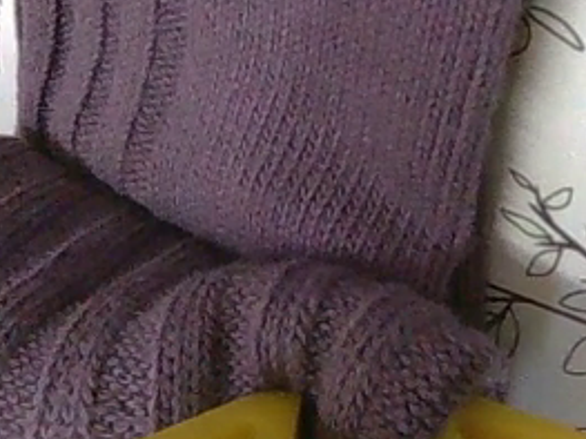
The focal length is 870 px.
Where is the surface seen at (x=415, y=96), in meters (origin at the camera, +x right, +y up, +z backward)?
(0.013, 0.013, -0.088)

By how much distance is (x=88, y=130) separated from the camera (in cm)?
12.3

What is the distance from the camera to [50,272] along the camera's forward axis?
4.29 inches

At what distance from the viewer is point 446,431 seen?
0.267ft

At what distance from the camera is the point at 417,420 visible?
0.268 ft

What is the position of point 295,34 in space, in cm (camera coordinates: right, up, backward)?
(0.0, 2.0, -9.4)

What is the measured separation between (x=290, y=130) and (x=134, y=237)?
29mm

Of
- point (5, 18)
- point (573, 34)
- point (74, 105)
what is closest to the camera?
point (573, 34)

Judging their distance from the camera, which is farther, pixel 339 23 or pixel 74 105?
pixel 74 105

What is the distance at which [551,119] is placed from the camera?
0.088 meters

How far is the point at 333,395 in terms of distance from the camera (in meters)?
0.082

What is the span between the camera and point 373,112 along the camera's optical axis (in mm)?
92

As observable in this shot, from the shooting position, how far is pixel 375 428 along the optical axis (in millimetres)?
79

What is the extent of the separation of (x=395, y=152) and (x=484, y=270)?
0.019 m

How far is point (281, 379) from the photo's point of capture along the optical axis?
87 mm

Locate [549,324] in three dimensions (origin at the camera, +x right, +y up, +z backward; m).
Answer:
(0.028, -0.011, -0.097)

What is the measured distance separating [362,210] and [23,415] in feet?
0.137

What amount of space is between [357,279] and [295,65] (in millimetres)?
24

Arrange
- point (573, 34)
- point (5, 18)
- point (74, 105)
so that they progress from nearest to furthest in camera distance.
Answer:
point (573, 34) → point (74, 105) → point (5, 18)

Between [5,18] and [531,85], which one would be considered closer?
[531,85]
